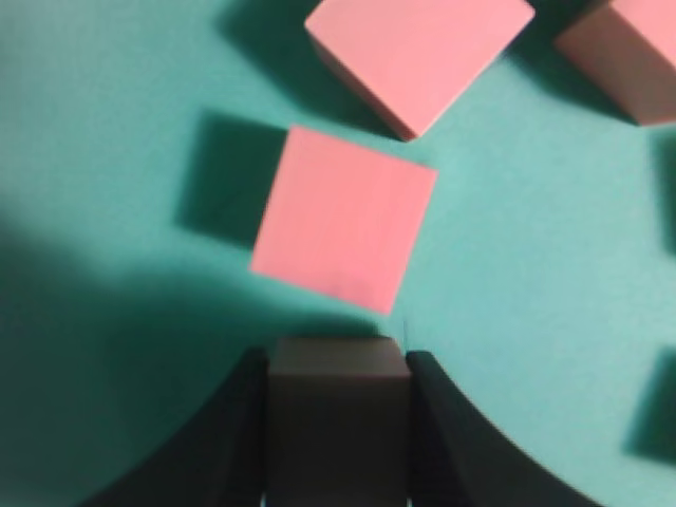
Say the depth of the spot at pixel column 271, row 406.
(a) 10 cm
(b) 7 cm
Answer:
(a) 10 cm
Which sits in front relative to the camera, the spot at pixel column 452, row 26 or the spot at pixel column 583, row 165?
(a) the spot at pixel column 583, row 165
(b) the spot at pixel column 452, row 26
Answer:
(b) the spot at pixel column 452, row 26
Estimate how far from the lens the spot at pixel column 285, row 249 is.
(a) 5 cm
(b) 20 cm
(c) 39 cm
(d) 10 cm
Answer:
(d) 10 cm
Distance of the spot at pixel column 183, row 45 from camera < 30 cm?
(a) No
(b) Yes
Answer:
(b) Yes
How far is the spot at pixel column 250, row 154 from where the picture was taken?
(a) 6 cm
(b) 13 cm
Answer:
(b) 13 cm
